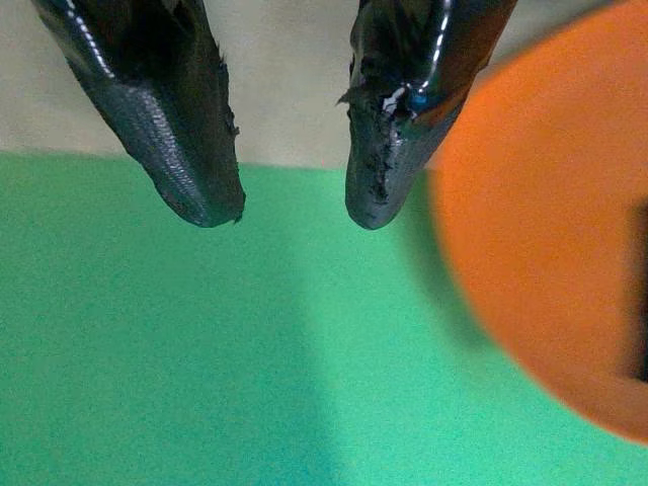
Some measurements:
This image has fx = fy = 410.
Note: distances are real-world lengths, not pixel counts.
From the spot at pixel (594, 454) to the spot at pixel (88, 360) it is 361 millimeters.
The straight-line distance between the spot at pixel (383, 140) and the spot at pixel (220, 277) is 239 millimeters.
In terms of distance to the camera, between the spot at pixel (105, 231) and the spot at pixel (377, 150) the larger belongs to the spot at pixel (105, 231).
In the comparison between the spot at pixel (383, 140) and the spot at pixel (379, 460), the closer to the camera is the spot at pixel (383, 140).
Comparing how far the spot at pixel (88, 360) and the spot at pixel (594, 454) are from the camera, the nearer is the spot at pixel (88, 360).
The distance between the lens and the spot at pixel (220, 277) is 288 millimeters.
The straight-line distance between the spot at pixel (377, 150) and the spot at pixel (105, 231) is 263 millimeters.
